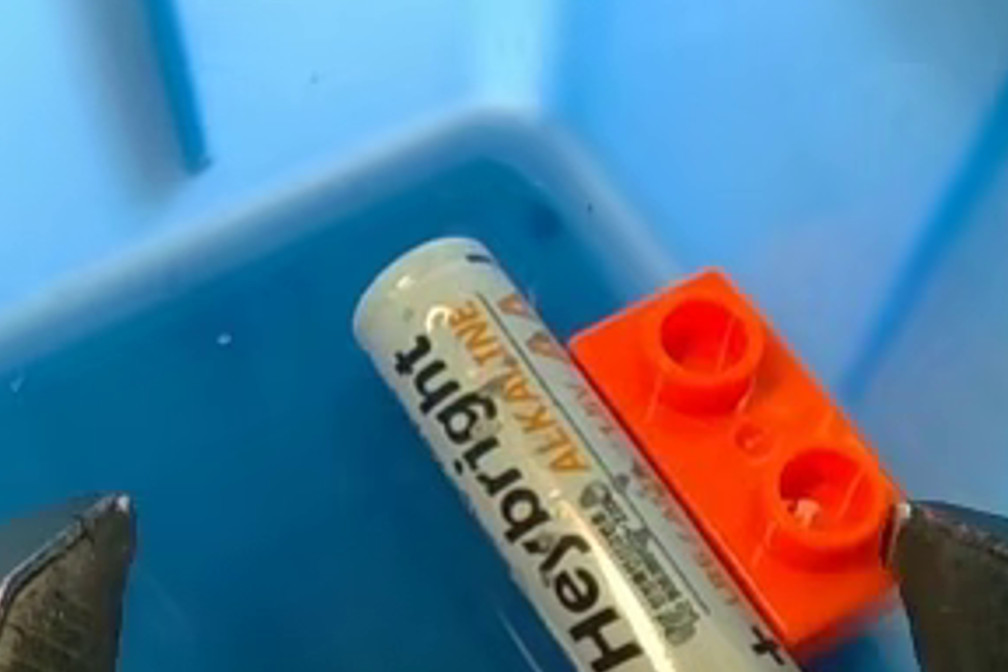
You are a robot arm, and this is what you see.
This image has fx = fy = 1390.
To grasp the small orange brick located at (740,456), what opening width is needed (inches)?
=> 0.6
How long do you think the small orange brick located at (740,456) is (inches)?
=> 1.2
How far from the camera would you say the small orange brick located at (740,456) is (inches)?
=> 4.5
